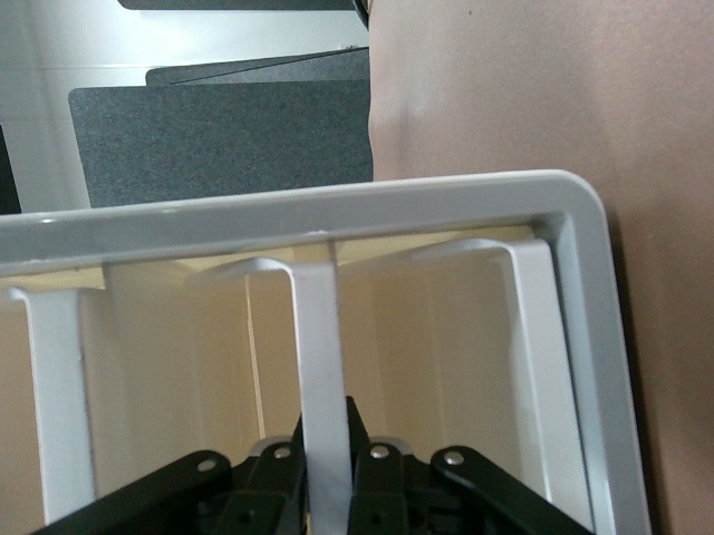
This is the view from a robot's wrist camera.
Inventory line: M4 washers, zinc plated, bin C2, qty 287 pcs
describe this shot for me A wrist-camera view of a black gripper at a light-coloured plastic container with dividers, with dark grey flat pieces behind it and a plain brownish-pink surface on the right.
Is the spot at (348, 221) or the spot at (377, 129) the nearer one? spot at (348, 221)
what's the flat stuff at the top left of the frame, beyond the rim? Those are dark grey flat panels or mats with a speckled, felt-like look, lying on a pale surface.
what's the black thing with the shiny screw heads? It's the robot's own gripper.
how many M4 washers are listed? 287 pcs
